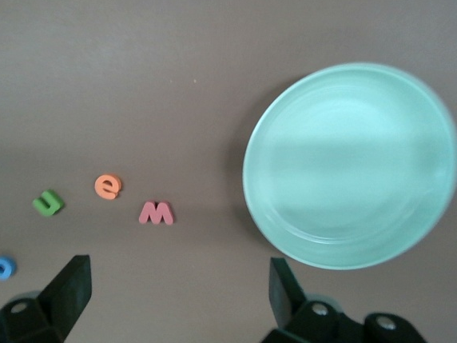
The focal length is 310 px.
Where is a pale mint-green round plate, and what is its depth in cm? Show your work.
Position in the image: (349, 161)
Edge pixels: (349, 64), (349, 268)
Span in the image = 268 - 64 = 204 px
True span ≈ 20.1 cm
Depth = focal length × true span / span in the image = 310 × 20.1 / 204 = 30.5 cm
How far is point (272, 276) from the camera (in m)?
0.14
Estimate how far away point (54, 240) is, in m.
0.34
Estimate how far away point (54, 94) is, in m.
0.31
